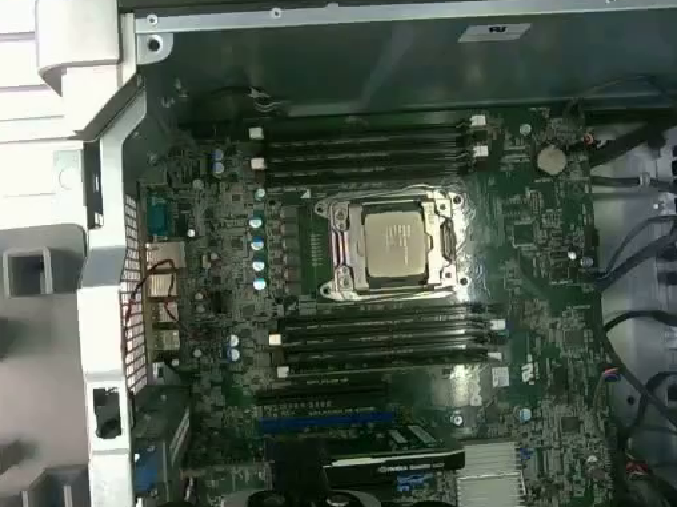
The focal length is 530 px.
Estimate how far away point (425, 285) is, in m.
0.35
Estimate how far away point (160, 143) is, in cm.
28.9
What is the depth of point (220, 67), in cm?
27.5
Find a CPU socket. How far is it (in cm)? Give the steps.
Position in the image: (392, 237)
Edges: (332, 246), (456, 240)
Size in the image = sqrt((456 - 332)^2 + (246 - 240)^2) = 124 px
True size ≈ 8.4 cm
Depth = focal length * true size / size in the image = 530 * 8.4 / 124 = 35.9 cm
